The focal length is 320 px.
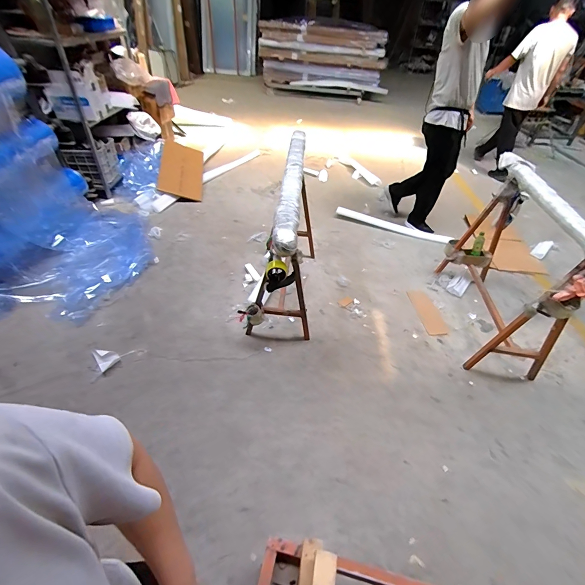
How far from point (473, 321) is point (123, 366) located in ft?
6.957

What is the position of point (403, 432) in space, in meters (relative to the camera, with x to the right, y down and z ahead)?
(0.521, 0.655, 1.485)

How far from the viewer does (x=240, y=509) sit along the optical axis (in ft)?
4.134

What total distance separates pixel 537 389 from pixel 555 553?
743mm

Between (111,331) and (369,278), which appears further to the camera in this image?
(369,278)

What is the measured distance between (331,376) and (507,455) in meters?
0.874

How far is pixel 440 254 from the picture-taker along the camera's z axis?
8.145 feet

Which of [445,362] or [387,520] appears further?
[445,362]

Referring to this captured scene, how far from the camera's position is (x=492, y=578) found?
1.128 meters

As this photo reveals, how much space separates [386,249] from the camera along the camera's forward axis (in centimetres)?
259.3

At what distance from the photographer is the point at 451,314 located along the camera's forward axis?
212.0 cm

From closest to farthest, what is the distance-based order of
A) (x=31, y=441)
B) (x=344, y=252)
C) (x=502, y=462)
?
1. (x=31, y=441)
2. (x=502, y=462)
3. (x=344, y=252)

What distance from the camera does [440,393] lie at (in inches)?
66.78

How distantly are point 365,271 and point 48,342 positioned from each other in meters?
2.089

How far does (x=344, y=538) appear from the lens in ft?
3.918

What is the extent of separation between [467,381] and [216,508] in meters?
1.383

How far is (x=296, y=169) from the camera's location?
160.5 cm

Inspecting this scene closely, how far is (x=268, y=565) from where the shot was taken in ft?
3.210

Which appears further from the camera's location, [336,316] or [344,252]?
[344,252]

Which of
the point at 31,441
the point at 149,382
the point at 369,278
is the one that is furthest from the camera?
the point at 369,278

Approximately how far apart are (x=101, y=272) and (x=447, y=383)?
7.586 feet

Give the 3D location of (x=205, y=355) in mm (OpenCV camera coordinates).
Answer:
(-494, 358, 1807)

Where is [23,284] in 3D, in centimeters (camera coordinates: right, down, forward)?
(-170.5, -5.2, 201.1)
